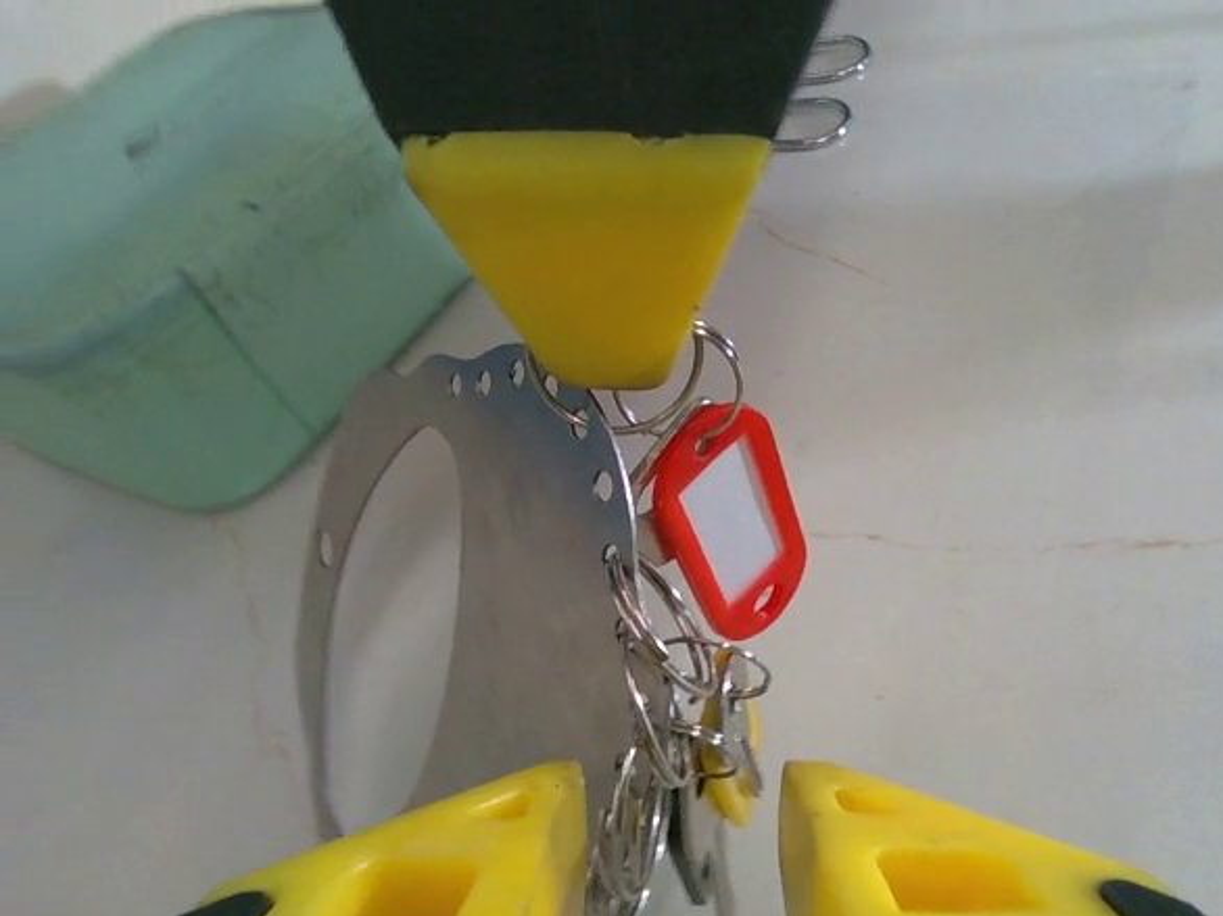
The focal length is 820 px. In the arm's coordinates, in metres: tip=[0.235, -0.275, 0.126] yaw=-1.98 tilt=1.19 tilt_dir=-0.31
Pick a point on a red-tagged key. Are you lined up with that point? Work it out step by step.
Red-tagged key: pixel (725, 520)
Going straight down, the gripper lands: below the picture
Error right in the picture ≈ 0.007 m
Error up in the picture ≈ 0.042 m
Picture right, in the arm's axes = (cos(yaw), sin(yaw)) = (cos(-1.98), sin(-1.98)) = (-0.398, -0.917)
Picture up, in the arm's axes = (-sin(yaw), cos(yaw)) = (0.917, -0.398)
Move = error right · picture right + error up · picture up = 0.007 · (-0.398, -0.917) + 0.042 · (0.917, -0.398) = (0.036, -0.023) m
New position = tip + move = (0.235, -0.275) + (0.036, -0.023) = (0.271, -0.298) m
Length of the move = √(0.036² + (-0.023)²) = 0.043 m
Lined up (within 0.02 m)? 0.043 ≥ 0.02, so no
